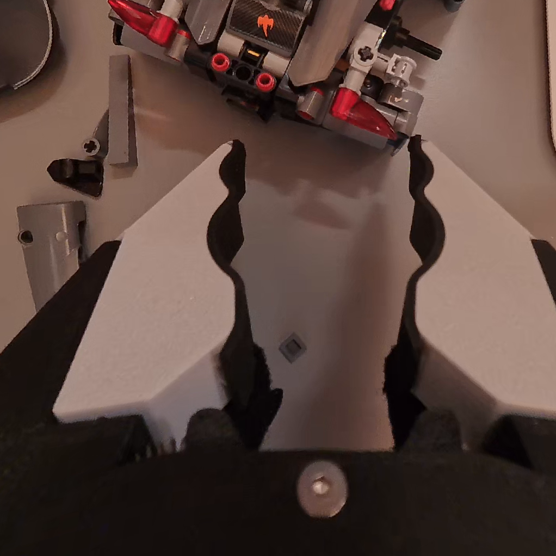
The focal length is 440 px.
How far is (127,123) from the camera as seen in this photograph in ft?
0.579

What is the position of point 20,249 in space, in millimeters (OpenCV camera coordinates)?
(-102, -15, 191)

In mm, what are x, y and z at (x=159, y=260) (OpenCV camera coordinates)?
(-23, -5, 90)

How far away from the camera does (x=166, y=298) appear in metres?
0.083

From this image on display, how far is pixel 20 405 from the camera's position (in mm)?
71

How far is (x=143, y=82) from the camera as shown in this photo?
7.12 inches

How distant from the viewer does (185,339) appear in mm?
76

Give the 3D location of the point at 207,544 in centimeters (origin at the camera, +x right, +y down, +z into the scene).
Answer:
(-0.7, 2.6, 5.3)

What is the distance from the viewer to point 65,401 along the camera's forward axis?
0.071 metres

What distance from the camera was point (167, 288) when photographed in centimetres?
8.4

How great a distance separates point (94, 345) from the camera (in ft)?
0.252

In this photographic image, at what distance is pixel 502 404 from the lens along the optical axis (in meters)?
0.064
